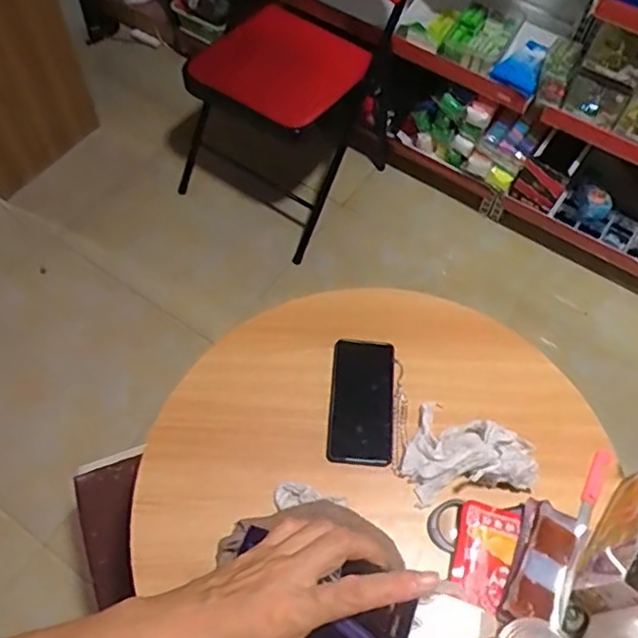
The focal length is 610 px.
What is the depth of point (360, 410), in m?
0.772
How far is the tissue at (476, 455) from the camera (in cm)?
71.9
